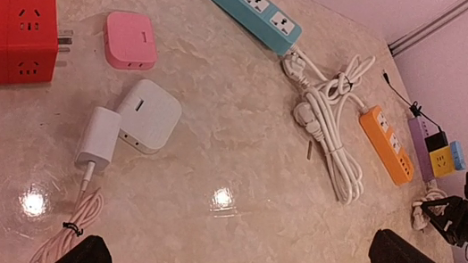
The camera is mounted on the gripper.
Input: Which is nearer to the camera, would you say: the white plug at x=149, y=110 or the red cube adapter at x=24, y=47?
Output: The red cube adapter.
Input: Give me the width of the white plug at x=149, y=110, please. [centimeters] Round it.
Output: 6 centimeters.
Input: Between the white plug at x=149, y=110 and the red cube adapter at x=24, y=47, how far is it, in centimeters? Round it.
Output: 13 centimeters.
